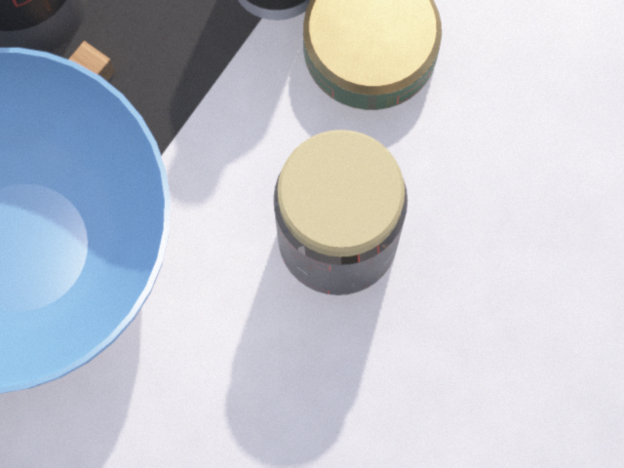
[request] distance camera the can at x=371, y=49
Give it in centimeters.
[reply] ~73.6 cm
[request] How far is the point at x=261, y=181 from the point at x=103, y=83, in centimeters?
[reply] ~12.1 cm
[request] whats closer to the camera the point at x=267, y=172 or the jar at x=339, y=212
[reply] the jar at x=339, y=212
